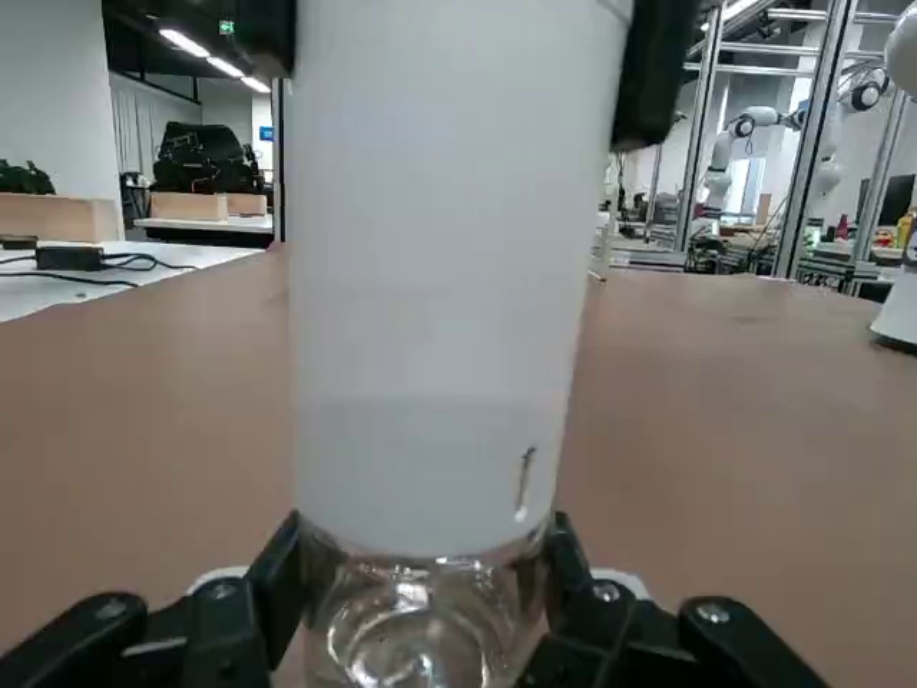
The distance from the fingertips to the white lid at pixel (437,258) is 8.7 centimeters.
